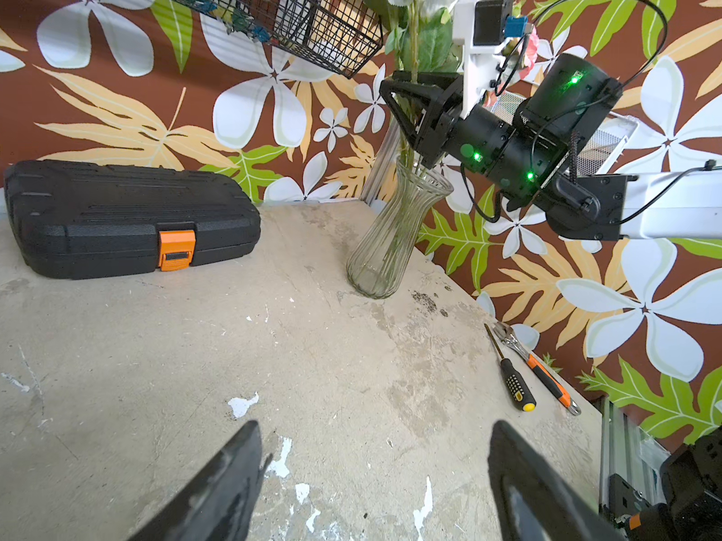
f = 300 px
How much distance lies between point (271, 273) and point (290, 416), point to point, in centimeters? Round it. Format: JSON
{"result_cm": 22}
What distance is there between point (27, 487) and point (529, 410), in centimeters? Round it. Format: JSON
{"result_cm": 56}
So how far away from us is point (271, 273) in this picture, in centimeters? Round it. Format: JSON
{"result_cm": 48}
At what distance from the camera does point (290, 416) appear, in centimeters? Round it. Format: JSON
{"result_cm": 33}
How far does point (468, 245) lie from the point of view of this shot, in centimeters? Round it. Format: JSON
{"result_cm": 75}
